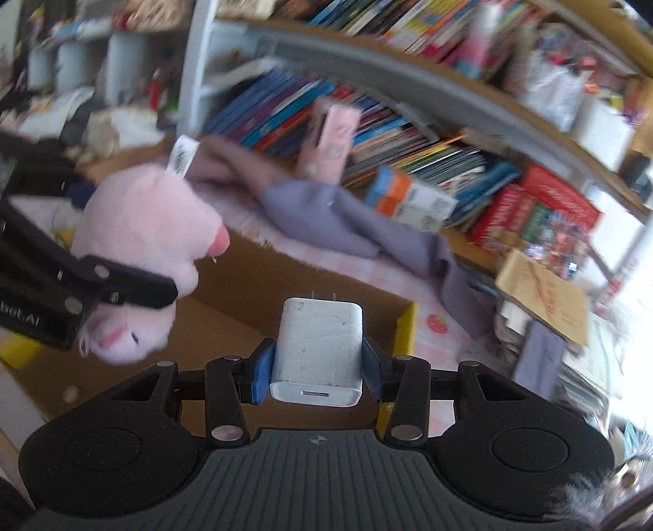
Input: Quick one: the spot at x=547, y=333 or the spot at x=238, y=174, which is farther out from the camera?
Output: the spot at x=238, y=174
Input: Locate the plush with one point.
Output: x=147, y=245
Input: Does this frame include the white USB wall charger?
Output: yes
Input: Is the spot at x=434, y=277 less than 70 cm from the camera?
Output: yes
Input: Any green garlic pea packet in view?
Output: no
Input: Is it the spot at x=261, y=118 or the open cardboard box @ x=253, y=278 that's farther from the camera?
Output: the spot at x=261, y=118
